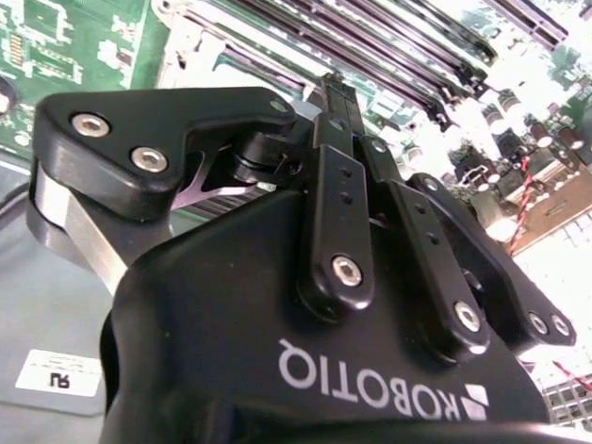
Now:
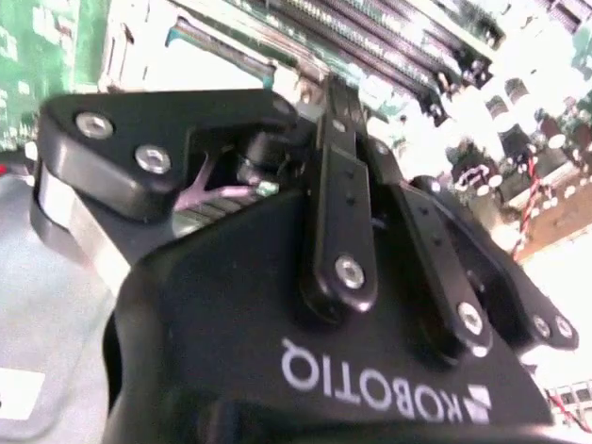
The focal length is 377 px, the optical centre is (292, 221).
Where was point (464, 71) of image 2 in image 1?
[464, 84]
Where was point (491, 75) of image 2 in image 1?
[487, 87]
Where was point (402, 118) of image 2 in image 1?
[412, 125]
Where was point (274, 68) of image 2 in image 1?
[303, 85]
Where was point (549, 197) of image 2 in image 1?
[541, 191]
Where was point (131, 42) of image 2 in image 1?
[182, 68]
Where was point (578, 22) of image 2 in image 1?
[555, 42]
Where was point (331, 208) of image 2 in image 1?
on the gripper
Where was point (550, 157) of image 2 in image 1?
[539, 156]
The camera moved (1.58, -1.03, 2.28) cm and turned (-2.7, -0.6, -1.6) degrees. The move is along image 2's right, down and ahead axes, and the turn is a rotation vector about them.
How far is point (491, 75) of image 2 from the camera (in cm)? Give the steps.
Same point in image 1: (487, 87)
Lens distortion: small
Corrected for the turn = (487, 87) rotated by (2.7, 0.6, 1.6) degrees = (500, 72)
Shift in x = 500 - 491 = 9 px, too small to triangulate
Depth by eye ≈ 13.0 cm
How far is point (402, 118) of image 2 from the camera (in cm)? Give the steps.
Same point in image 1: (412, 125)
Lens distortion: small
Corrected for the turn = (412, 125) rotated by (2.7, 0.6, 1.6) degrees = (421, 109)
Shift in x = 421 - 402 = 19 px
Pixels from centre = 421 - 292 = 129 px
Depth = (focal length × move right - pixels from centre × move ahead) / shift = (377 × 1.58 - 129 × 2.28) / 19 = (595.66 - 294.12) / 19 = 301.54 / 19 = 15.9 cm
